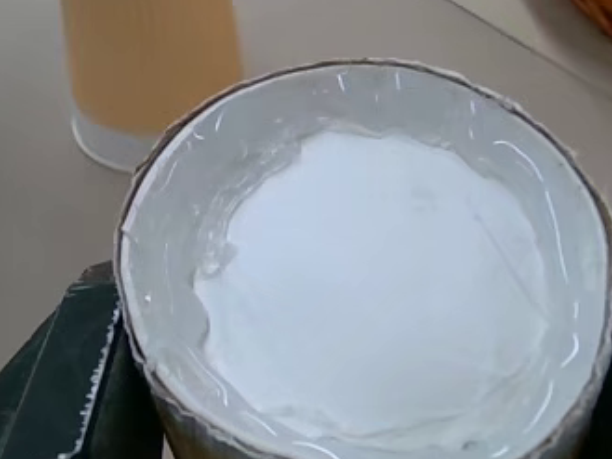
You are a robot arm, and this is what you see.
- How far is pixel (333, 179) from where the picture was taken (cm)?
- 8.7cm
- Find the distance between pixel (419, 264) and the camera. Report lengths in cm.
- 8.0cm
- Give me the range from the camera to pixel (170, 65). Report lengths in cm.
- 24.4cm
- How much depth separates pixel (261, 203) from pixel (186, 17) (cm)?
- 15.0cm
